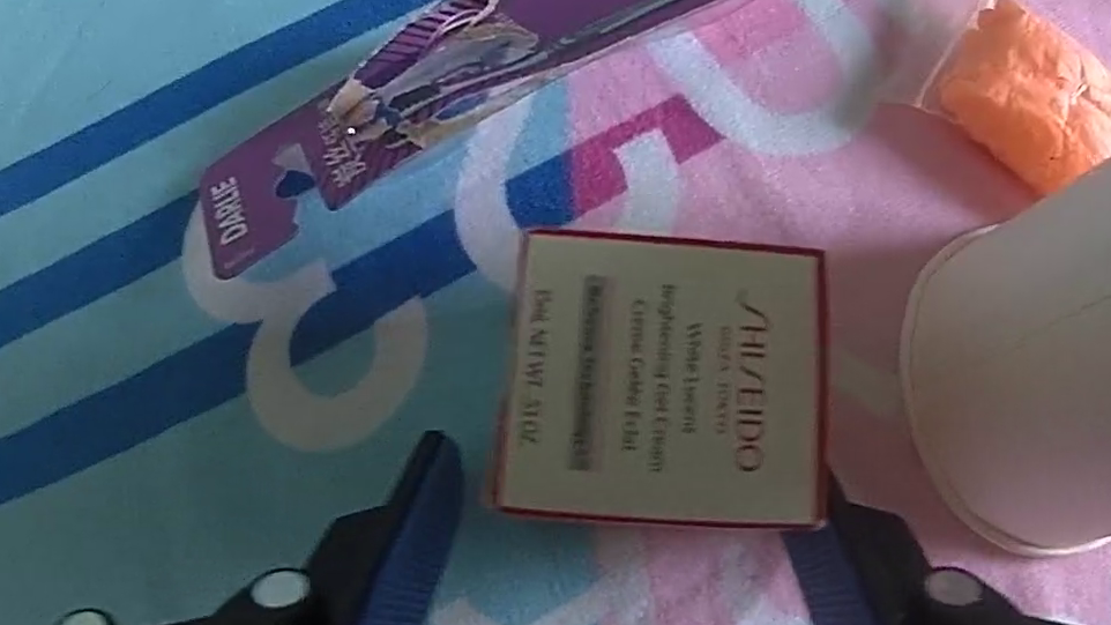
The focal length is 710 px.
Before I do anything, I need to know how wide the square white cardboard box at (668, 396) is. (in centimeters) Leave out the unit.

4.2

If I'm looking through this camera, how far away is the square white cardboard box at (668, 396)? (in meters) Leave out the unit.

0.092

